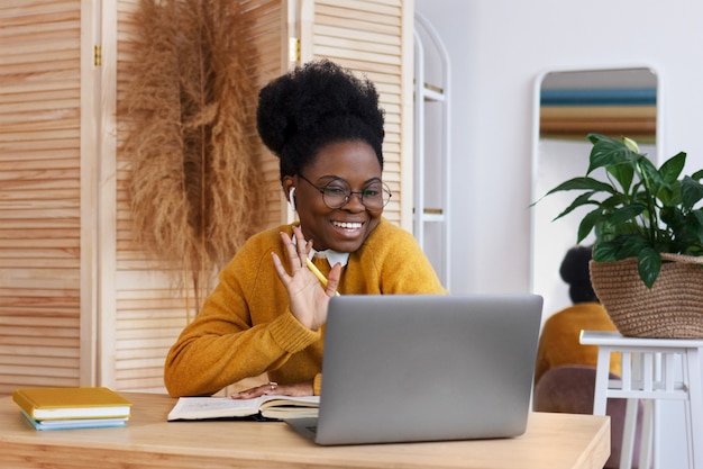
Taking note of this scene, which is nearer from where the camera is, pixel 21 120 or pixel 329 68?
pixel 329 68

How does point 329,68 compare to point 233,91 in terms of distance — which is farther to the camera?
point 233,91

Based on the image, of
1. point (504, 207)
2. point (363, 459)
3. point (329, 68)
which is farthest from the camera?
point (504, 207)

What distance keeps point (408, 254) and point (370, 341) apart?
2.58ft

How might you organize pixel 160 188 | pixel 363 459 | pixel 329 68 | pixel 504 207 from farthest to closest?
pixel 504 207 → pixel 160 188 → pixel 329 68 → pixel 363 459

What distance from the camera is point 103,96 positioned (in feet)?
10.8

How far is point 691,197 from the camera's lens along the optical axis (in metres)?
2.47

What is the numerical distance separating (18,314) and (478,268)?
173 cm

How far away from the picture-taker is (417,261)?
2119 millimetres

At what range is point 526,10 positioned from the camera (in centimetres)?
383

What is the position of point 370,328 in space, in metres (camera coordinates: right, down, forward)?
(0.02, 0.13, 1.33)

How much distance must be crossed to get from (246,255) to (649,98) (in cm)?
203

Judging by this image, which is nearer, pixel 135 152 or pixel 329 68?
pixel 329 68

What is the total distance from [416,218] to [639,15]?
3.70 feet

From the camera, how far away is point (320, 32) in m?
3.25

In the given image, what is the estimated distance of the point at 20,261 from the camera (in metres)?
3.43

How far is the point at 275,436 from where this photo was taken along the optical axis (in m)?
1.45

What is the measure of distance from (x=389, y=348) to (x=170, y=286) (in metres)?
2.15

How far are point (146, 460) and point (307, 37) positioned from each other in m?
2.07

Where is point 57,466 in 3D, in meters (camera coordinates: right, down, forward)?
(-0.43, 0.34, 1.43)

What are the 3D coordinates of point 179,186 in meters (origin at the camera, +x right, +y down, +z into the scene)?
(-0.59, -0.16, 3.38)

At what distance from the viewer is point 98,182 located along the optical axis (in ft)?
10.9

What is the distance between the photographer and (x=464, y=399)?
140 cm
